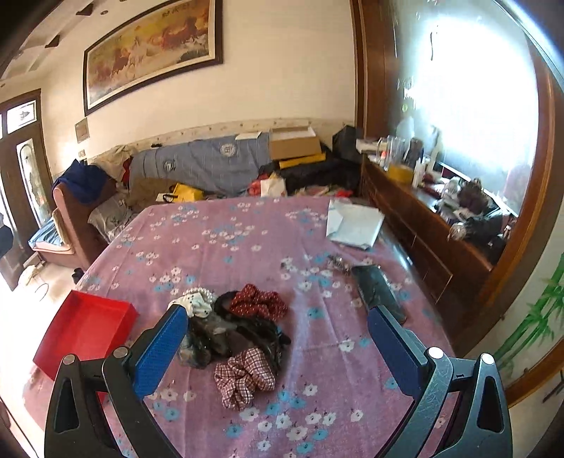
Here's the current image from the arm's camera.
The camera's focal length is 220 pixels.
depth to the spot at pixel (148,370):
2.5in.
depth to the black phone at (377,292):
15.3in.
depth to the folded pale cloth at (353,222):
23.7in.
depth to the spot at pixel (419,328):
12.4in.
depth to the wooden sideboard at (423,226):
22.3in.
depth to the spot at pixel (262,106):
63.3in.
